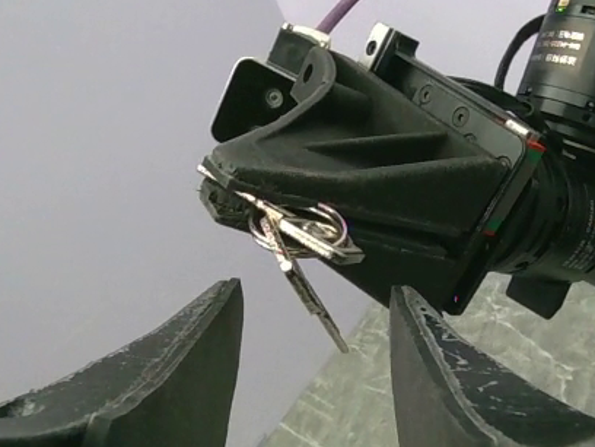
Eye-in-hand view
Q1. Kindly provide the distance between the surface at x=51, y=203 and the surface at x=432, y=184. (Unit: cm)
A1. 63.3cm

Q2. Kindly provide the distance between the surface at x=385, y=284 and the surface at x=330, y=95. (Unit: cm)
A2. 6.3cm

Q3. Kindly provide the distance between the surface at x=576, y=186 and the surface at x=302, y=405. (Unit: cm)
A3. 74.2cm

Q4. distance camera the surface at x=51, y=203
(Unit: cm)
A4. 71.5cm

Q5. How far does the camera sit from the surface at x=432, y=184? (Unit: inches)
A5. 6.3in

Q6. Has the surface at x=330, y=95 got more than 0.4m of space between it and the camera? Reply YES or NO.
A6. NO

